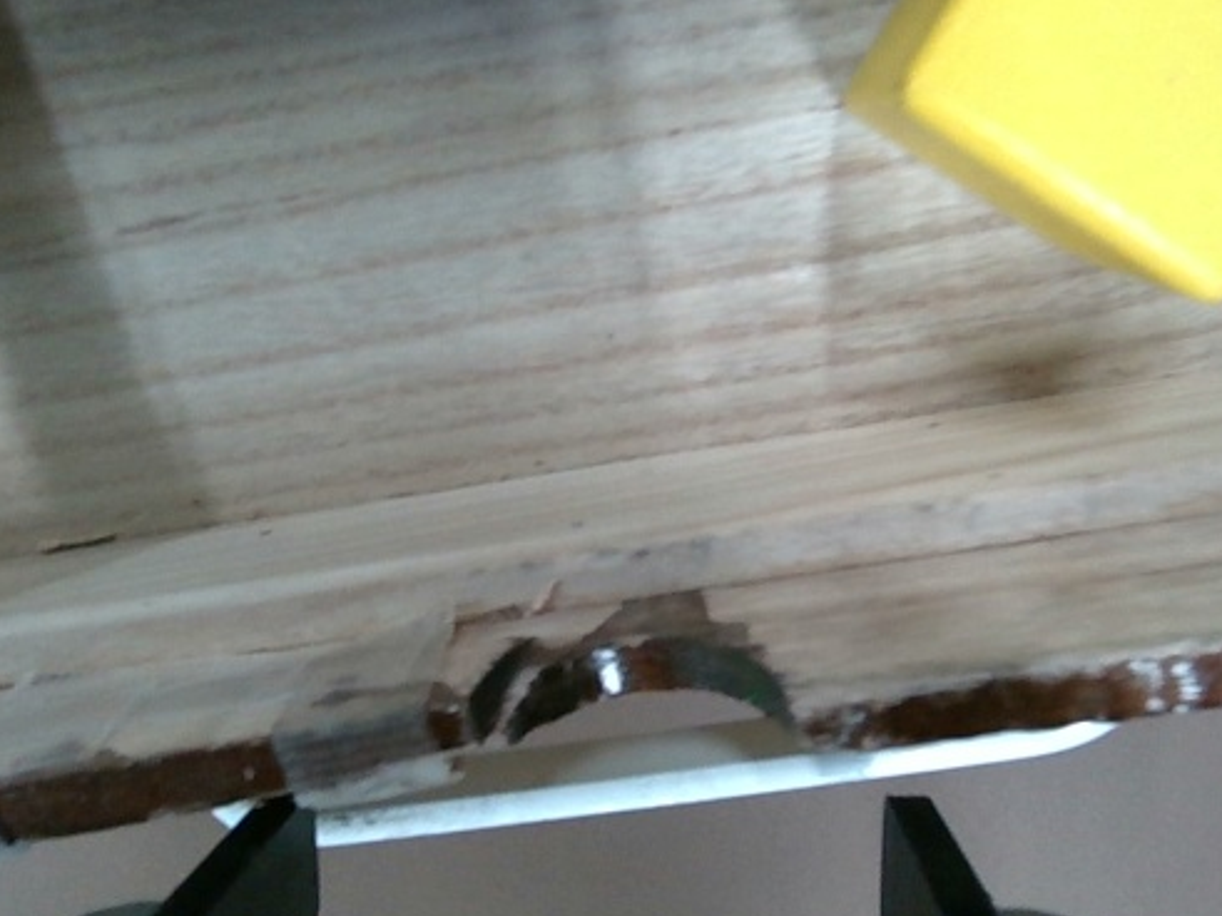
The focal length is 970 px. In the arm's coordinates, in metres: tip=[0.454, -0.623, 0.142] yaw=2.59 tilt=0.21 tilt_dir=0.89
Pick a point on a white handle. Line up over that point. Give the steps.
White handle: pixel (675, 770)
Spot straight below the gripper: (613, 740)
Gap right in the picture ≈ 0.014 m
Gap up in the picture ≈ 0.008 m (measured in the arm's xy plane; from this camera angle, the point appears below the landing spot)
Picture right, in the arm's axes = (cos(yaw), sin(yaw)) = (cos(2.59), sin(2.59)) = (-0.852, 0.524)
Picture up, in the arm's axes = (-sin(yaw), cos(yaw)) = (-0.524, -0.852)
Move = gap right · picture right + gap up · picture up = 0.014 · (-0.852, 0.524) + 0.008 · (-0.524, -0.852) = (-0.016, 0.001) m
Target = tip + move = (0.454, -0.623) + (-0.016, 0.001) = (0.438, -0.622) m
Distance to move = √((-0.016)² + 0.001²) = 0.016 m
Lined up before the move (within 0.02 m)? 0.016 < 0.02, so yes
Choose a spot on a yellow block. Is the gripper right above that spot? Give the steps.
Yellow block: pixel (1148, 75)
Spot straight below the gripper: (613, 740)
Gap right in the picture ≈ 0.070 m
Gap up in the picture ≈ 0.118 m
Picture right, in the arm's axes = (cos(yaw), sin(yaw)) = (cos(2.59), sin(2.59)) = (-0.852, 0.524)
Picture up, in the arm's axes = (-sin(yaw), cos(yaw)) = (-0.524, -0.852)
Move = gap right · picture right + gap up · picture up = 0.070 · (-0.852, 0.524) + 0.118 · (-0.524, -0.852) = (-0.121, -0.064) m
Target = tip + move = (0.454, -0.623) + (-0.121, -0.064) = (0.333, -0.687) m
Distance to move = √((-0.121)² + (-0.064)²) = 0.137 m
Lined up (within 0.02 m)? 0.137 ≥ 0.02, so no
